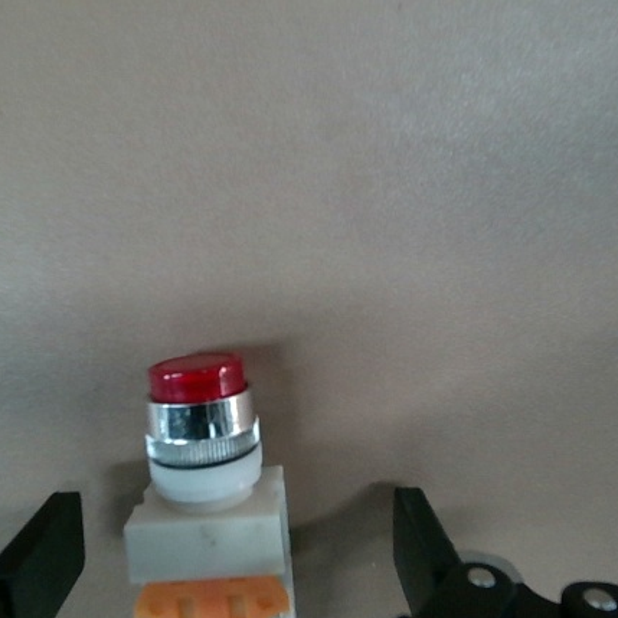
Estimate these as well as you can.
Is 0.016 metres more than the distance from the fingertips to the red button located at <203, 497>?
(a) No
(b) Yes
a
